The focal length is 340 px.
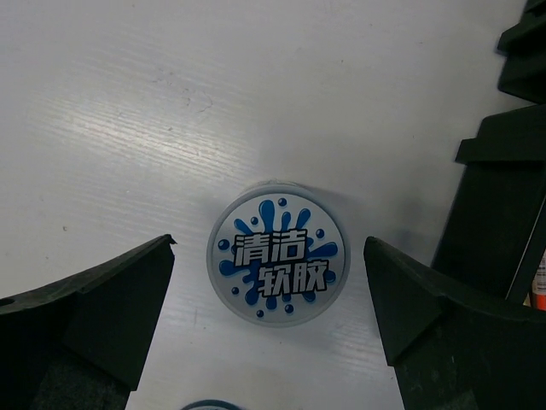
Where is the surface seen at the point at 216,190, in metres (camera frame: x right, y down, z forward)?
(-0.040, -0.008, 0.210)

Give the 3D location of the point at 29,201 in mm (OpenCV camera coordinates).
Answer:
(-157, -1, 207)

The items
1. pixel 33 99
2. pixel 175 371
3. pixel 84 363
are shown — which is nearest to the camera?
pixel 84 363

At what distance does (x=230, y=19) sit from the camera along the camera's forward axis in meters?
0.20

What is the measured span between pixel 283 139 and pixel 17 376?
0.557 feet

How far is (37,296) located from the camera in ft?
0.27

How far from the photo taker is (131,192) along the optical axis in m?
0.21

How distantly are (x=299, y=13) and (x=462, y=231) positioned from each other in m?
0.16

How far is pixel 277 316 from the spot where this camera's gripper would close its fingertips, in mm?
32

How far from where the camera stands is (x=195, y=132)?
206 millimetres

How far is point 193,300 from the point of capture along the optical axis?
21.7 centimetres

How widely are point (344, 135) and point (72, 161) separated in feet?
0.56

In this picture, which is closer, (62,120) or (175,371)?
(62,120)

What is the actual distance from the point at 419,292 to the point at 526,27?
0.17 m

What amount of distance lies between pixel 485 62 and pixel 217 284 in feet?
0.68

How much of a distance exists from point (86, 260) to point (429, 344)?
0.21 m

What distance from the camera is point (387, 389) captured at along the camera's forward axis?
0.753ft

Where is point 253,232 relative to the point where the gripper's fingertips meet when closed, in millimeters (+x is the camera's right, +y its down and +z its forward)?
(-6, -6, -5)

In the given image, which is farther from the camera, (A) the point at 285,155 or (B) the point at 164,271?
(A) the point at 285,155

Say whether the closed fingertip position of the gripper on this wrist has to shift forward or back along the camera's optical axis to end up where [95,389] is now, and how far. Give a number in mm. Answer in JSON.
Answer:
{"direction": "back", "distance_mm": 61}

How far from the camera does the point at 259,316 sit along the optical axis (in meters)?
0.15

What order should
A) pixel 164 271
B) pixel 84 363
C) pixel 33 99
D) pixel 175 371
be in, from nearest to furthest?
pixel 84 363, pixel 164 271, pixel 33 99, pixel 175 371

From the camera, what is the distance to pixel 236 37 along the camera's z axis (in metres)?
0.20

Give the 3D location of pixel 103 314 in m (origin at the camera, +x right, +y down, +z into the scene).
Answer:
(-0.049, 0.031, 0.092)

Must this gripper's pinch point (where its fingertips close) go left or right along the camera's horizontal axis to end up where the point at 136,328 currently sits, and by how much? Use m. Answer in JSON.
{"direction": "left", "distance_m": 0.043}

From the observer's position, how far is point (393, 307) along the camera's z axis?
0.368 ft

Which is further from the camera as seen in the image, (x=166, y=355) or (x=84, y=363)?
(x=166, y=355)
